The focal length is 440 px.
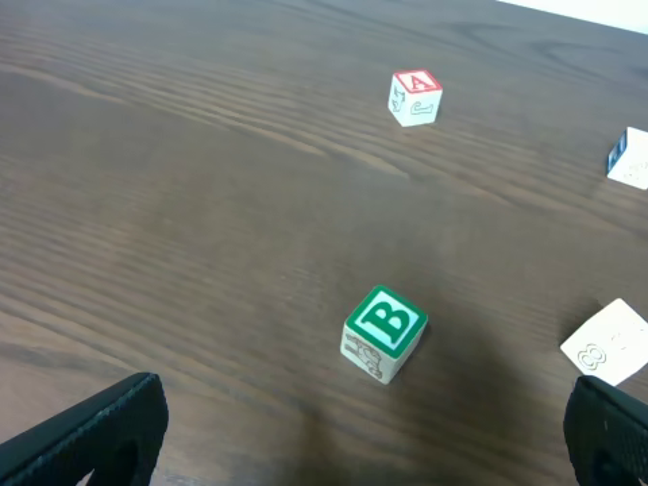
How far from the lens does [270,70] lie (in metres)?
0.382

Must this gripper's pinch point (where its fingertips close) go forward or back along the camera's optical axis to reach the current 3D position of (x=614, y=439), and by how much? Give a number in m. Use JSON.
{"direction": "back", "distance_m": 0.022}

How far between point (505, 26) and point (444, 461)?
0.458 metres

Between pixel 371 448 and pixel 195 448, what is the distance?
0.077 metres

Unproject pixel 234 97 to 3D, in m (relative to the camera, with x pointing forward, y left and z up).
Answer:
(0.355, 0.070, 0.115)

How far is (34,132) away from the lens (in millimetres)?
318

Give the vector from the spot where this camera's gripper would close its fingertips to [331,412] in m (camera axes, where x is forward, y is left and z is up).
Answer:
(0.111, 0.004, -0.046)

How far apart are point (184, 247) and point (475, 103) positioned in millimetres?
268

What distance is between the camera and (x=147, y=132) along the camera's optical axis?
324 millimetres

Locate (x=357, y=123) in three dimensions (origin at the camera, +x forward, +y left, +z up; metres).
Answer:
(0.343, -0.027, 0.094)

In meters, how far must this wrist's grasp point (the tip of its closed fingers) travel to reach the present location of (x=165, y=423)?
0.044

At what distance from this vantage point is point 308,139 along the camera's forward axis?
328mm

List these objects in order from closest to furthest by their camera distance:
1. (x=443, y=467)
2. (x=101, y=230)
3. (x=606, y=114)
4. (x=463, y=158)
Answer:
(x=443, y=467)
(x=101, y=230)
(x=463, y=158)
(x=606, y=114)

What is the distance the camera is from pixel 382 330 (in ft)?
0.653

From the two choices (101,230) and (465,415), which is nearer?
(465,415)

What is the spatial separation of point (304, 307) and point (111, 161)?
0.170m

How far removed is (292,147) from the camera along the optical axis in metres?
0.321

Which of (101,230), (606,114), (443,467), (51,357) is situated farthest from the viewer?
(606,114)

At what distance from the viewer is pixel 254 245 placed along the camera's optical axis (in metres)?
0.265

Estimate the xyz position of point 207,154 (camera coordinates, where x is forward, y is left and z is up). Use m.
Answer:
(0.312, 0.080, 0.061)

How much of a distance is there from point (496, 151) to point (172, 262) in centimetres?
24.5

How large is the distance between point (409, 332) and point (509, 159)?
194 mm

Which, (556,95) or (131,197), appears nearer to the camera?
(131,197)

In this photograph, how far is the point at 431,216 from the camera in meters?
0.285

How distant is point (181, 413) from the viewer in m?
0.204

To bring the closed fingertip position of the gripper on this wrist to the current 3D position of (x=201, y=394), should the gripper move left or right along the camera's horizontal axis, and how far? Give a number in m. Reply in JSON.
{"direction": "left", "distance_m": 0.064}

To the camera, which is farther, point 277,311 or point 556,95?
point 556,95
